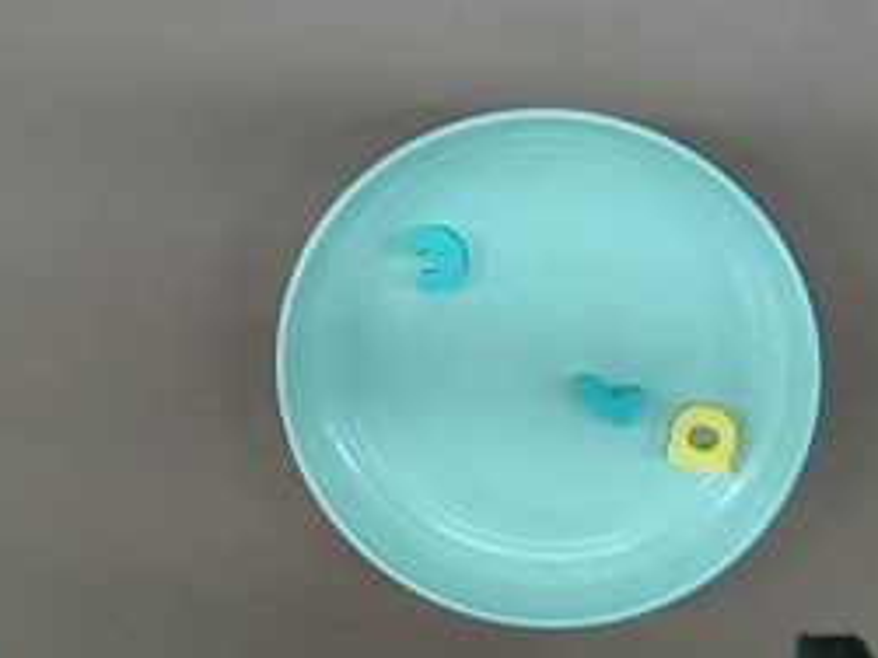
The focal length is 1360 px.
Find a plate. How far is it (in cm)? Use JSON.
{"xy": [536, 313], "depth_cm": 51.2}
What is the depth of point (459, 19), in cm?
49.9
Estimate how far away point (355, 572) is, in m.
0.540
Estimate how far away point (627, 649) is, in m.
0.538
